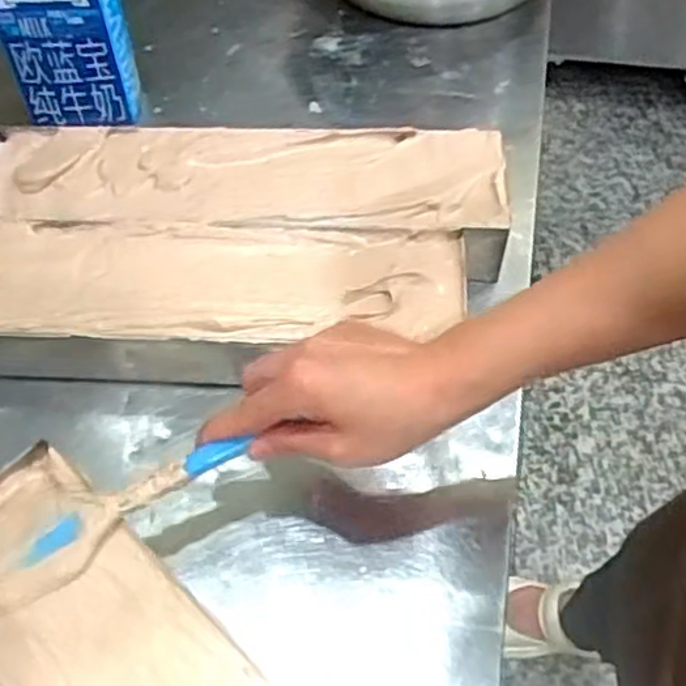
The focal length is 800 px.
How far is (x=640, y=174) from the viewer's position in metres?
1.774

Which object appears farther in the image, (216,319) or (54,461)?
(216,319)

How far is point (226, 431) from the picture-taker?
1.463 ft

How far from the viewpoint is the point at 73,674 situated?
411 mm

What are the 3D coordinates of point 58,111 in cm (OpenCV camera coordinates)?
(-25.8, -21.0, 71.1)

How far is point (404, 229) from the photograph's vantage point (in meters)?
0.567

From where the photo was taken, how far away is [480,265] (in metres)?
0.598

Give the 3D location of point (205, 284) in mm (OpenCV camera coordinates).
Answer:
(-94, -41, 545)

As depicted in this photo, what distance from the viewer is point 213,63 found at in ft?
2.537

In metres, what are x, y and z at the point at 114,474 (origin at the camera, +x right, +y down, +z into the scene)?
(-0.159, 0.091, 0.555)

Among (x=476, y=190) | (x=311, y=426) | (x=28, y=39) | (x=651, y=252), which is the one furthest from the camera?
(x=28, y=39)

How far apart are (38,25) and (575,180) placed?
1370 millimetres

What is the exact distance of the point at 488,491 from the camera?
1.725 feet

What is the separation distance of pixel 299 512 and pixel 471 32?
52.1 cm

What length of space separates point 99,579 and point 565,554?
101.9 cm

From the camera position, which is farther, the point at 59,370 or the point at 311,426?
the point at 59,370

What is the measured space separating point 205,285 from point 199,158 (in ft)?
0.420

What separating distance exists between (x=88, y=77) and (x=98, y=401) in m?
0.299

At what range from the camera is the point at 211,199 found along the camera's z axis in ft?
1.944

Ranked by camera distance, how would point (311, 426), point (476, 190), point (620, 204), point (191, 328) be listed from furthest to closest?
point (620, 204) → point (476, 190) → point (191, 328) → point (311, 426)

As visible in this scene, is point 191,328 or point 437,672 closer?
point 437,672

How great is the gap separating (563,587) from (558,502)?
0.583ft

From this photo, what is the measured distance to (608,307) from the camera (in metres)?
0.383
